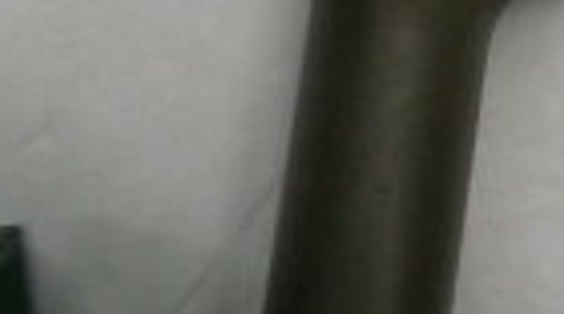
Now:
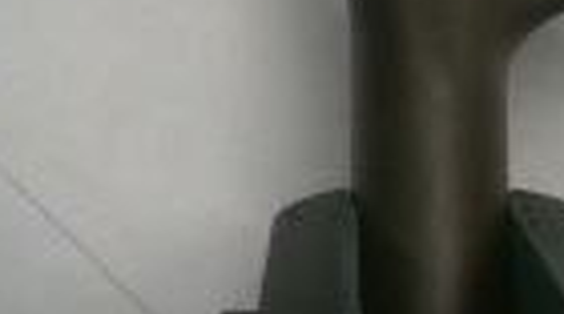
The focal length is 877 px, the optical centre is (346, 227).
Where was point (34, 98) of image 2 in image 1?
out of view
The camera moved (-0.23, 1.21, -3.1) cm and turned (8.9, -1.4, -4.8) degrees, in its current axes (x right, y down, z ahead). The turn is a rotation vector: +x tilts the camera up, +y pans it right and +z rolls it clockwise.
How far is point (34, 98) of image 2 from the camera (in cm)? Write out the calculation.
In image 1: out of view, so can't triangulate
Depth by eye ≈ 13.6 cm
